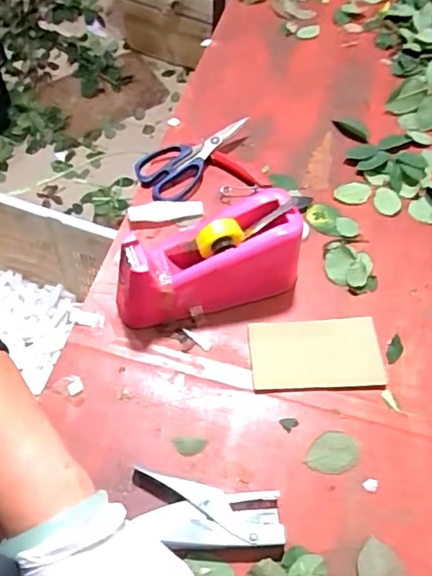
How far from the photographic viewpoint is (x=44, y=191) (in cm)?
169.4

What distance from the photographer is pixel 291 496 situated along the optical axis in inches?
20.90

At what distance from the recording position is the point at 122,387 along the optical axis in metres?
0.58

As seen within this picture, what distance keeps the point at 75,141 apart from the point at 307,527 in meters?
1.51

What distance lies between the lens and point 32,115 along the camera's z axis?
1.75 m

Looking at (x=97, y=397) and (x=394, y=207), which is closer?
(x=97, y=397)

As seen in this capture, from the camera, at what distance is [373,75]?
0.83 metres

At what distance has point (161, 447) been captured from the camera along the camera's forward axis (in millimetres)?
551

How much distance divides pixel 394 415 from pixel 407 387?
3.6 centimetres

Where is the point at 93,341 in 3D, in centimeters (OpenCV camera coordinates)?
(-13.7, 6.0, 60.3)

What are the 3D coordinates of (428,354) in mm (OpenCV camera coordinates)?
(231, 74, 614)

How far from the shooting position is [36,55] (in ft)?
6.52

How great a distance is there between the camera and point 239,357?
23.62 inches

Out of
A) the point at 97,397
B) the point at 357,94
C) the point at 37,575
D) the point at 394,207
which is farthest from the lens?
the point at 357,94

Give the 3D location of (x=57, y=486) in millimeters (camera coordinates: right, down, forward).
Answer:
(-98, 122, 329)

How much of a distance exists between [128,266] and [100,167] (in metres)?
1.24

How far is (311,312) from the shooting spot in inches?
24.87

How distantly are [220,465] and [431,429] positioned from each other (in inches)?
8.65

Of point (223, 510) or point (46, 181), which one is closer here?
point (223, 510)

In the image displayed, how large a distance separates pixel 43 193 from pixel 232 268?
1278 millimetres

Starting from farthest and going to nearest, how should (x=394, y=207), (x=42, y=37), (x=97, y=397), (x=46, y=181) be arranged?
1. (x=42, y=37)
2. (x=46, y=181)
3. (x=394, y=207)
4. (x=97, y=397)

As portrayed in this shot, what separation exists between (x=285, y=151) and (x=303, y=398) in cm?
34.1

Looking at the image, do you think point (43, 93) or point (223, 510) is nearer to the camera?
point (223, 510)
